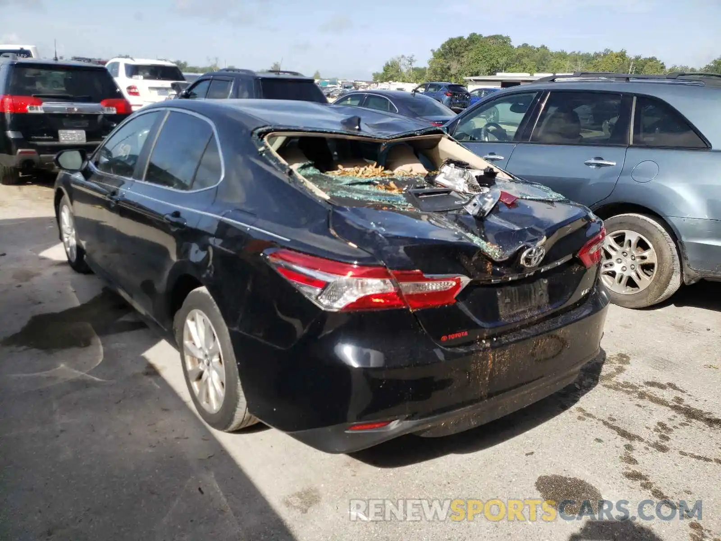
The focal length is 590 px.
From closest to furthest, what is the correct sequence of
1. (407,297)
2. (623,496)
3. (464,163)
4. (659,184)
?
(407,297) < (623,496) < (464,163) < (659,184)

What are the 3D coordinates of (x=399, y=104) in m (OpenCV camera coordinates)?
(0.80, -3.41, 12.09)

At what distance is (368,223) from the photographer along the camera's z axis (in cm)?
238

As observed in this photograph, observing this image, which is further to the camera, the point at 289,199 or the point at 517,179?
the point at 517,179

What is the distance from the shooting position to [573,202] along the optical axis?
10.5ft

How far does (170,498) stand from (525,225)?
1.97 metres

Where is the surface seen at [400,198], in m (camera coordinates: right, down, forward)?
(0.19, -0.35, 2.82)

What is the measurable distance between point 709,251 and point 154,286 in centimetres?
391

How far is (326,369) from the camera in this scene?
222 cm

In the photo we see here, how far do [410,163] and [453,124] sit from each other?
2.87 meters

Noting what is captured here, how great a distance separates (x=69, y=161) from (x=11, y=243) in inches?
84.1

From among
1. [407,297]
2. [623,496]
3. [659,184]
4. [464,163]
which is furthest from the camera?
[659,184]

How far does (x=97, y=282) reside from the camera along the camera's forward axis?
511 centimetres

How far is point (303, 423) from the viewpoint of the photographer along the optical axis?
7.73 ft

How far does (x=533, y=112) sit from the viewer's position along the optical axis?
18.1 feet

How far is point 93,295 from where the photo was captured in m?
4.80

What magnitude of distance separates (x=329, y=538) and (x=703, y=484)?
70.1 inches

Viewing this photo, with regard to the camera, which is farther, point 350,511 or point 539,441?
point 539,441

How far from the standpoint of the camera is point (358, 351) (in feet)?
7.18

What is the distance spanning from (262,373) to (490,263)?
1.05 meters

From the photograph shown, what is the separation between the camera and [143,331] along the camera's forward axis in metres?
4.18

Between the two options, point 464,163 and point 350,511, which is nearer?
point 350,511

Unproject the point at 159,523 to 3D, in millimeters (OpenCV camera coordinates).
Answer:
(-818, 1029, 2395)
